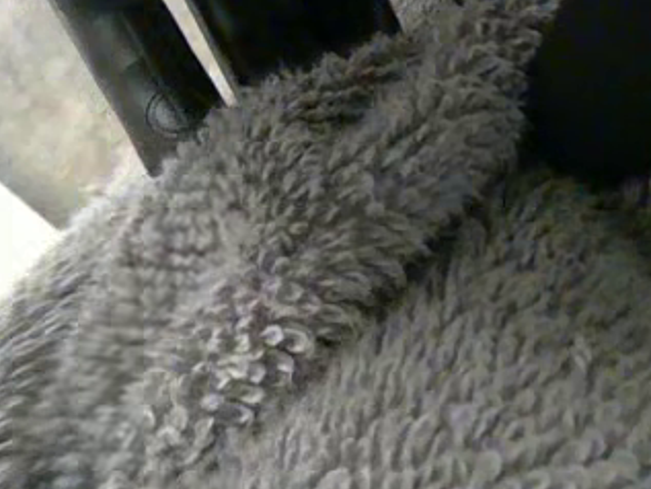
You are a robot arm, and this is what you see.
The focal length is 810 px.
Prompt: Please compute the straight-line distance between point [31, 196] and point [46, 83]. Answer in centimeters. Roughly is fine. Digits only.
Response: 7

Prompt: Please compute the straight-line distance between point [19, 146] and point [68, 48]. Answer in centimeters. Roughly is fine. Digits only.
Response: 7

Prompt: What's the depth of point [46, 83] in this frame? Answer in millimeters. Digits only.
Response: 484

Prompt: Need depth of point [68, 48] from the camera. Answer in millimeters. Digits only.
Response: 478

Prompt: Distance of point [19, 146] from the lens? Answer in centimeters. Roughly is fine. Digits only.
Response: 50

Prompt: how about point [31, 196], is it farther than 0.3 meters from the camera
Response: Yes.

